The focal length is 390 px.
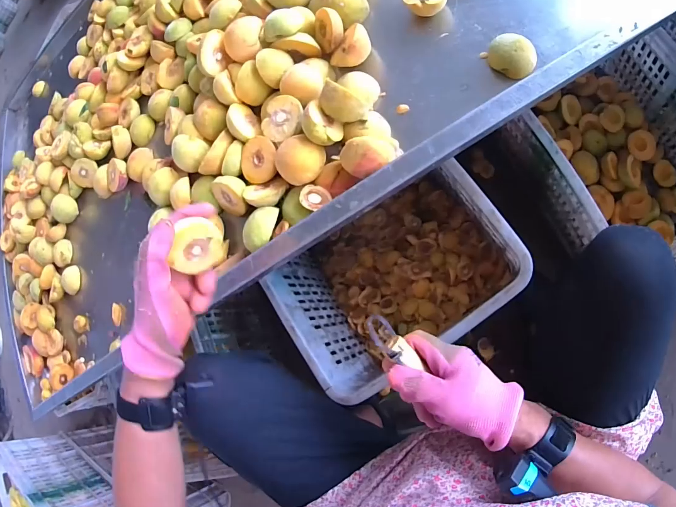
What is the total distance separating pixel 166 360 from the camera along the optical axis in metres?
0.33

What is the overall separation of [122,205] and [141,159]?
10.7 centimetres

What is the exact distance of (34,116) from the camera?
36.73 inches

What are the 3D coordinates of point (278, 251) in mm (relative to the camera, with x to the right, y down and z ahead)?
(-67, -2, 433)

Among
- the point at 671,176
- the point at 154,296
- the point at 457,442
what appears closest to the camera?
the point at 154,296

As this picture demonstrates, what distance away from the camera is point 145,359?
0.32 meters

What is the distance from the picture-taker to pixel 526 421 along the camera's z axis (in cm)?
30.0

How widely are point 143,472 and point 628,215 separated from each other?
2.834 feet

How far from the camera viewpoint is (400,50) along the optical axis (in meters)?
0.46

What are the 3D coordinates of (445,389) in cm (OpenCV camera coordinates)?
(9.3, 12.1, 32.0)

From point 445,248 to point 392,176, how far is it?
0.35 metres

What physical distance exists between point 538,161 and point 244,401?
24.69 inches

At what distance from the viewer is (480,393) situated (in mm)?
316

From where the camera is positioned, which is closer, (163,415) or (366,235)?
(163,415)

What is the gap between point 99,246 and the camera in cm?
64.9

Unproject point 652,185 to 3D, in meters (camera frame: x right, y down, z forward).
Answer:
(0.664, -0.132, 0.612)

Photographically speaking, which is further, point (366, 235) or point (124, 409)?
point (366, 235)

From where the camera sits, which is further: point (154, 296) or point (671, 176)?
point (671, 176)

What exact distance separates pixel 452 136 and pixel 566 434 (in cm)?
31.7

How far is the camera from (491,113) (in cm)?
35.3

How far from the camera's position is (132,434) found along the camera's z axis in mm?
315

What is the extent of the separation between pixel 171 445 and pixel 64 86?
3.365ft

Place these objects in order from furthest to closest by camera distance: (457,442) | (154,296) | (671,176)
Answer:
1. (671,176)
2. (457,442)
3. (154,296)
